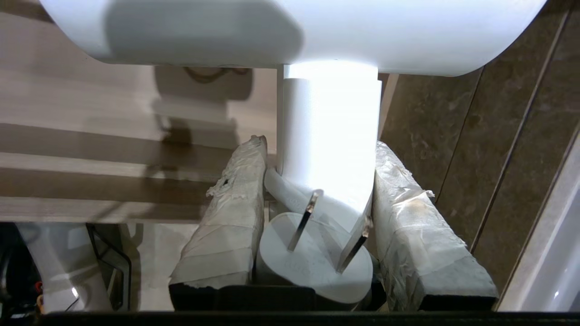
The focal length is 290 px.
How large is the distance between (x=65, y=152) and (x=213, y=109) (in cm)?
22.4

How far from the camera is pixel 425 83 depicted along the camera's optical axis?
53.6 centimetres

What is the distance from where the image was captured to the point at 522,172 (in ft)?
1.217

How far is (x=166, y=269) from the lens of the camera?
83.6 centimetres

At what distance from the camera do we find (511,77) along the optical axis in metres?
0.394

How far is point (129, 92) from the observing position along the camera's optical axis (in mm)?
488

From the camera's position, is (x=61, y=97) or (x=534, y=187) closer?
(x=534, y=187)

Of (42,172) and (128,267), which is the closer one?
(42,172)

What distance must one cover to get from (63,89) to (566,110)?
69.9cm

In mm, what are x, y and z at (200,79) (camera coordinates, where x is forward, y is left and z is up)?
(497, 157, 146)

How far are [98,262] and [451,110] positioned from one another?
2.324 ft

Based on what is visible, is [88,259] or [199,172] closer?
[199,172]

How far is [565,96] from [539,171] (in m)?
0.091

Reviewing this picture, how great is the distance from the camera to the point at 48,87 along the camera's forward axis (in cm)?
45.4

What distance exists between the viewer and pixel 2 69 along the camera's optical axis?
0.431 meters

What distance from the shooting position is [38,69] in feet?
1.456

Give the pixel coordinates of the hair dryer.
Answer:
(330,131)

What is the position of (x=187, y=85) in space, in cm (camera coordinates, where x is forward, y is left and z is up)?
(49.7, 17.9, 13.5)
